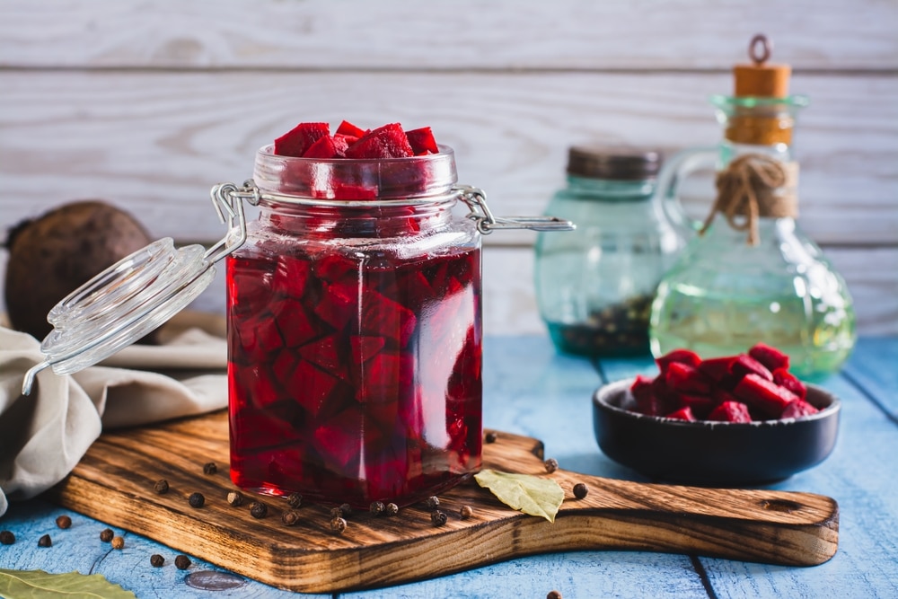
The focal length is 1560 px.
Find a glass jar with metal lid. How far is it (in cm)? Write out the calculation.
Location: (607, 252)
Endpoints: (587, 355), (625, 148)
Span in the image = √((625 - 587)² + (355 - 148)²) = 210 px
Physical span ≈ 12.1 cm
Depth = focal length × physical span / span in the image = 1560 × 12.1 / 210 = 89.9 cm
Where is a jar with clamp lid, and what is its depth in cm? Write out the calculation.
Location: (324, 321)
Endpoints: (64, 303), (477, 339)
Span in the image = √((477 - 64)² + (339 - 303)²) = 415 px
Physical span ≈ 16.1 cm
Depth = focal length × physical span / span in the image = 1560 × 16.1 / 415 = 60.5 cm
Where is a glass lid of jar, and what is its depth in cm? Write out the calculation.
Location: (136, 293)
Endpoints: (22, 386), (257, 203)
Span in the image = √((257 - 22)² + (386 - 203)²) = 298 px
Physical span ≈ 11.8 cm
Depth = focal length × physical span / span in the image = 1560 × 11.8 / 298 = 61.8 cm
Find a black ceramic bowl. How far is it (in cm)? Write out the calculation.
Location: (713, 442)
Endpoints: (596, 436), (833, 445)
Span in the image = √((833 - 596)² + (445 - 436)²) = 237 px
Physical span ≈ 9.9 cm
Depth = focal length × physical span / span in the image = 1560 × 9.9 / 237 = 65.2 cm
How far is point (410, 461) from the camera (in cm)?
61.0
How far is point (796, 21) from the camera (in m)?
0.953
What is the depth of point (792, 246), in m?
0.824
